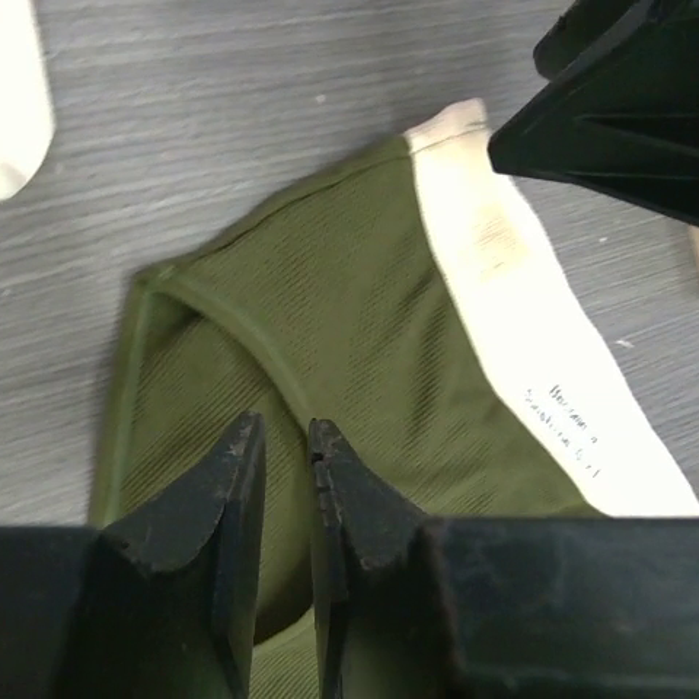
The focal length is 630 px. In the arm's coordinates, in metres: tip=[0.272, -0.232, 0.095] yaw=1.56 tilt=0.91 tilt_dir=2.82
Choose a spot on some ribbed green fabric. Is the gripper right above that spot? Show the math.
Ribbed green fabric: pixel (296, 326)
Where the gripper would land: (205, 399)
Gap right in the image ≈ 0.034 m
Gap up in the image ≈ 0.026 m
Image right, in the arm's axes = (cos(yaw), sin(yaw)) = (cos(1.56), sin(1.56)) = (0.011, 1.000)
Image up, in the arm's axes = (-sin(yaw), cos(yaw)) = (-1.000, 0.011)
Move = gap right · image right + gap up · image up = 0.034 · (0.011, 1.000) + 0.026 · (-1.000, 0.011) = (-0.026, 0.034) m
Target = tip + move = (0.272, -0.232) + (-0.026, 0.034) = (0.246, -0.198) m
Distance to move = √((-0.026)² + 0.034²) = 0.043 m
Lined up (within 0.02 m)? 0.043 ≥ 0.02, so no
